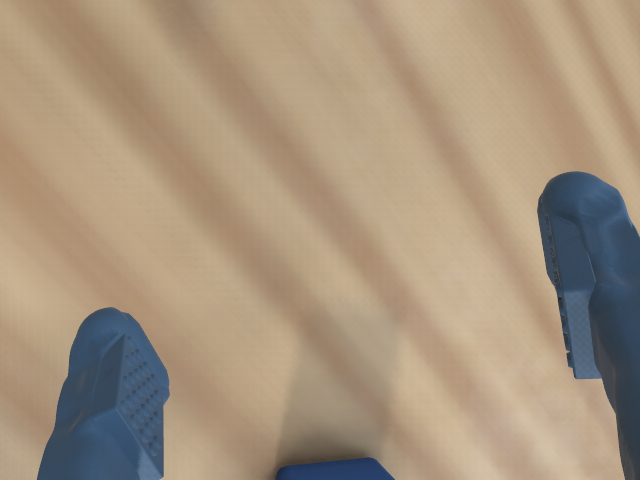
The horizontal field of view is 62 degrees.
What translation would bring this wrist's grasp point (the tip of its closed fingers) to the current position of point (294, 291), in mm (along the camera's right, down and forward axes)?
(-15, 9, 89)

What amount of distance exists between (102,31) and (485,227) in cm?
18.5

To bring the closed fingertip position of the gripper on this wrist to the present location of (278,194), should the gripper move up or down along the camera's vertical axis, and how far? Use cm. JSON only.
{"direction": "up", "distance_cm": 3.1}

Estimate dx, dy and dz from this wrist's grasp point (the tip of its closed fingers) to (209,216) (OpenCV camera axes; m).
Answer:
(-0.048, -0.022, 0.073)

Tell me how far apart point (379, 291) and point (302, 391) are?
2.19 inches

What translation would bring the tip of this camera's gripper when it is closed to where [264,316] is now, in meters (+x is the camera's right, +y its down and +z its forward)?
(-0.027, 0.019, 0.085)

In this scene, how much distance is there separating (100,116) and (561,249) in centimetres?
16.0

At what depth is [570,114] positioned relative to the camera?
269mm

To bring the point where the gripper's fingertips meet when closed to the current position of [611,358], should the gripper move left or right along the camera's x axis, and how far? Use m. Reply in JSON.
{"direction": "right", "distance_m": 0.040}

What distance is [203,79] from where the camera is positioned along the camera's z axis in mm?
202

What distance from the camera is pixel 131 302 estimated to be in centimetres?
20.0

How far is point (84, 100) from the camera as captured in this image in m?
0.187

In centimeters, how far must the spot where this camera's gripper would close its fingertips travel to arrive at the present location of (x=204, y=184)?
9.3

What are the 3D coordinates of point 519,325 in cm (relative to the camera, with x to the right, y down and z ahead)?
(10.2, 4.4, 27.1)

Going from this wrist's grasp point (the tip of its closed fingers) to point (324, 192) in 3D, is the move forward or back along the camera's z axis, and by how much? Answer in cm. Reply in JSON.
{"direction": "forward", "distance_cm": 8.9}

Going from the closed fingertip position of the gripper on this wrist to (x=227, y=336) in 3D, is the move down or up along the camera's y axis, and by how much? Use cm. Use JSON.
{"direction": "down", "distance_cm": 2.7}

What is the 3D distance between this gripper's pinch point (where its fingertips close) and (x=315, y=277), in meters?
0.092

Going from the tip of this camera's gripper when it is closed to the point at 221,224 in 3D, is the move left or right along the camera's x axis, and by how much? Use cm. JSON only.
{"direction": "left", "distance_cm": 4.3}

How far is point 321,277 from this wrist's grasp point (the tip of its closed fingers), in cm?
9.3

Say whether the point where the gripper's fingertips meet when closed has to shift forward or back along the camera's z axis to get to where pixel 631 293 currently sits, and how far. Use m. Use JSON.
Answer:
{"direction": "back", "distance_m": 0.049}
